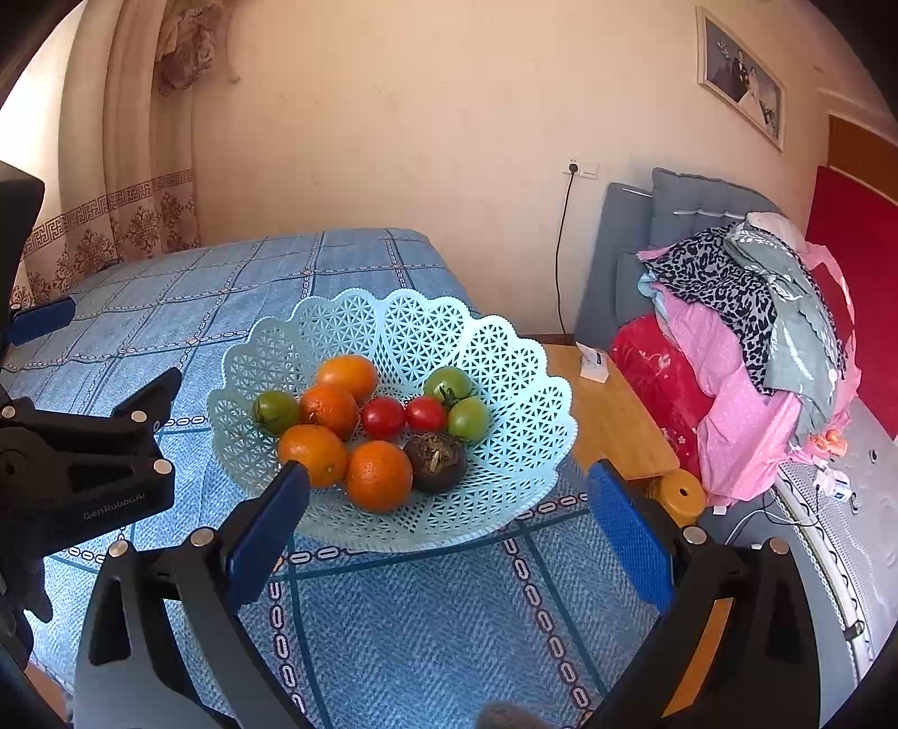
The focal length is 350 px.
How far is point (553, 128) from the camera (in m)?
1.081
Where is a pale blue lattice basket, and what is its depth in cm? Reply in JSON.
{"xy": [409, 335], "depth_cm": 28.4}
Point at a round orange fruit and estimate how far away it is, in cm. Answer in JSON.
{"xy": [379, 474], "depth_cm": 16.2}
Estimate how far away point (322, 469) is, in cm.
16.1
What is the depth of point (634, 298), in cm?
126.5
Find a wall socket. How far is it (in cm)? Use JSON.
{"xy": [587, 170], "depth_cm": 120.6}
